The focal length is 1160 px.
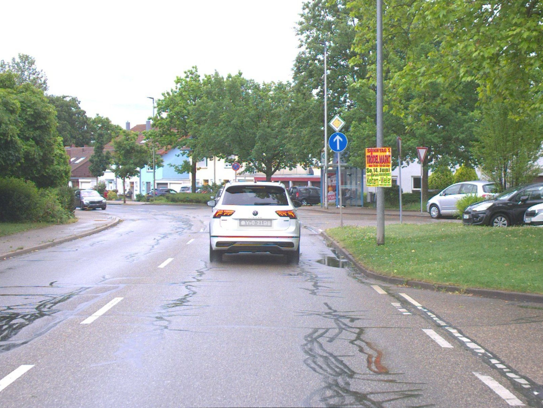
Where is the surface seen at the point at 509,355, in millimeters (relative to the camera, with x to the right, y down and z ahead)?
(2267, 1430, 11092)

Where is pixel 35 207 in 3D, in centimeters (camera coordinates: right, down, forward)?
(-895, 12, 4404)

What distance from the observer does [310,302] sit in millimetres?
15891

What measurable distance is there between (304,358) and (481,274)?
805 centimetres

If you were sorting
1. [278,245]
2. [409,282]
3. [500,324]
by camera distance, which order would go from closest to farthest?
[500,324] < [409,282] < [278,245]

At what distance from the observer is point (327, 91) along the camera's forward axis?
70.4m

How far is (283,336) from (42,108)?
29.2m

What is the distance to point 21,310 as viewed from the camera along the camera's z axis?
14.7 meters

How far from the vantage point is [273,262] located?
2378cm

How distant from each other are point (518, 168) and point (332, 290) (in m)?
21.1

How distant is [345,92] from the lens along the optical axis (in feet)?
214

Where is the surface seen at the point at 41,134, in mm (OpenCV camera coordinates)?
(-7946, -2374, 40131)

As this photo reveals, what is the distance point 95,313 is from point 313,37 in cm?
5679

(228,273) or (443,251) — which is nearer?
(228,273)

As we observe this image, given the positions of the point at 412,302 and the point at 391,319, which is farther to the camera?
the point at 412,302

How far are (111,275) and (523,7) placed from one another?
39.2ft

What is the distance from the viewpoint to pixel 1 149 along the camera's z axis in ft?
111

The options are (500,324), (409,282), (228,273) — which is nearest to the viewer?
(500,324)

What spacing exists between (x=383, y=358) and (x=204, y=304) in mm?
5197

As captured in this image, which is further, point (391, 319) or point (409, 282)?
point (409, 282)

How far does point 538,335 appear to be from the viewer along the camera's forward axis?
12504 mm

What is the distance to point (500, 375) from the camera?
9912mm

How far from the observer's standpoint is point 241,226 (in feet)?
72.9
